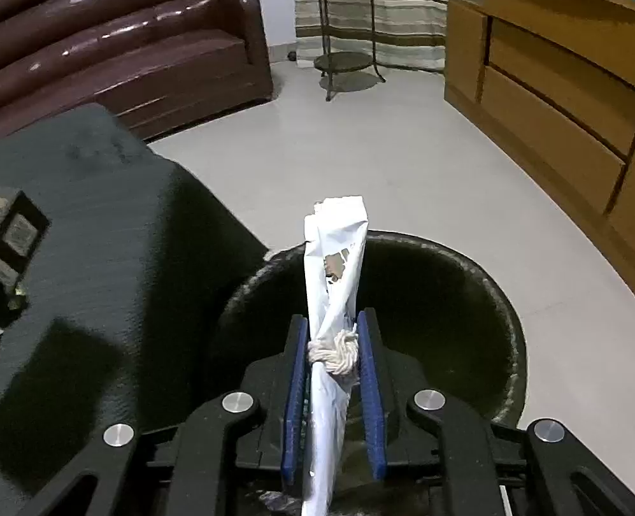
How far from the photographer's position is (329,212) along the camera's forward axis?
13.7 cm

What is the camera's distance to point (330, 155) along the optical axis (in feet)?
4.458

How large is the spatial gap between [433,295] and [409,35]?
1828 millimetres

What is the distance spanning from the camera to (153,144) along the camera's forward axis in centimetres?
158.5

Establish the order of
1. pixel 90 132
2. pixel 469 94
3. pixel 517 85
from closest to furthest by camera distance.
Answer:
1. pixel 90 132
2. pixel 517 85
3. pixel 469 94

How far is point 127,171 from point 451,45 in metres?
1.466

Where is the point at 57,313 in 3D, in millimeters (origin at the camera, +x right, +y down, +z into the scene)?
(-143, 33, 180)

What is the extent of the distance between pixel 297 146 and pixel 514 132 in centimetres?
78.7

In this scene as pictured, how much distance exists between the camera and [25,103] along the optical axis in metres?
1.388

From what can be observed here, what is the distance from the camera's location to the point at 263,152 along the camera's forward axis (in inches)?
56.16

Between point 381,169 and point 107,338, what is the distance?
3.920ft

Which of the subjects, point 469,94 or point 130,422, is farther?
point 469,94

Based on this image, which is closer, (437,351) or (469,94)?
(437,351)

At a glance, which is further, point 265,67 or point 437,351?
point 265,67

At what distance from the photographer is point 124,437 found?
0.214 ft

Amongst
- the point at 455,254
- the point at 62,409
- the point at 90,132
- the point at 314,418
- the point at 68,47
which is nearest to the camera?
the point at 314,418

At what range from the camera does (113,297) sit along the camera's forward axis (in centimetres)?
18.5

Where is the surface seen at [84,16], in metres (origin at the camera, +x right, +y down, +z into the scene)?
(-1.229, -1.215, 1.467)

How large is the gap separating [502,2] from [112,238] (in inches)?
47.59

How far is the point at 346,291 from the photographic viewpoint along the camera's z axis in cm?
12.1

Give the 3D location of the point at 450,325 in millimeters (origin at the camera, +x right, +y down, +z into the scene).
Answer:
(109, 57, 308)

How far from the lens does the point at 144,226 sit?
0.222 metres

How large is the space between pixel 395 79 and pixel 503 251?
1221 millimetres
